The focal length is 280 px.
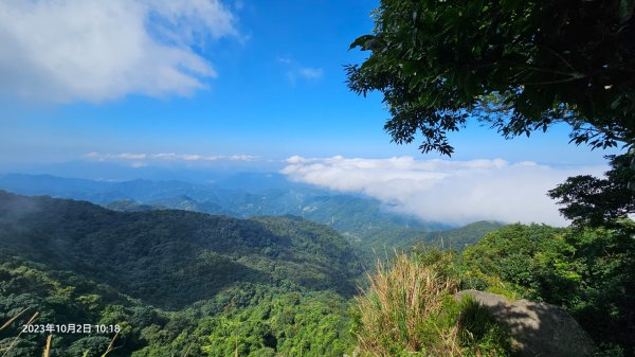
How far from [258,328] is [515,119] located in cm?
4425

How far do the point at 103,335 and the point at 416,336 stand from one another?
43392mm

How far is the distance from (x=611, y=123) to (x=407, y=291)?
3108mm

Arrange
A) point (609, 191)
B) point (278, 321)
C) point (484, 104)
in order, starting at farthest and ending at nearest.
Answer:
point (278, 321) → point (609, 191) → point (484, 104)

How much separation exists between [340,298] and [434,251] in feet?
248

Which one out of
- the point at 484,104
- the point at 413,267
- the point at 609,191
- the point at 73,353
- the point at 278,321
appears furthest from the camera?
the point at 278,321

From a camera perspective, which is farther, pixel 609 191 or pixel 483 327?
pixel 609 191

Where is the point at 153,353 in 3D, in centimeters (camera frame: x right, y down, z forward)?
(-2056, 2196, 3472)

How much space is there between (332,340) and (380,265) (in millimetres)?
27177

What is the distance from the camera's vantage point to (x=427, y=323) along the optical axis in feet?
11.2

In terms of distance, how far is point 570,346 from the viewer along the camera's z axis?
4180 mm

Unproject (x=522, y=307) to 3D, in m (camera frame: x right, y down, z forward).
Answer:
(3.45, 2.18, 4.66)

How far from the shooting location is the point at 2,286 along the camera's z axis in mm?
40656

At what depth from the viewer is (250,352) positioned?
114ft

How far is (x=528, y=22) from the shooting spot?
1.28 meters

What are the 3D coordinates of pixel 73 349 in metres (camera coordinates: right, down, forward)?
(-22.63, 15.80, 25.61)

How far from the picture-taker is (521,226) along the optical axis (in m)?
24.4

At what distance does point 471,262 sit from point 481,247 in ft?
17.3

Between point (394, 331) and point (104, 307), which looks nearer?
point (394, 331)

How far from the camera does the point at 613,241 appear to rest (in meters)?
8.98

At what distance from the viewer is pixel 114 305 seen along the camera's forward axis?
47.7 m

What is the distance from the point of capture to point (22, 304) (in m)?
34.8

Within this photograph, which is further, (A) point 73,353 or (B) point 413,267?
(A) point 73,353
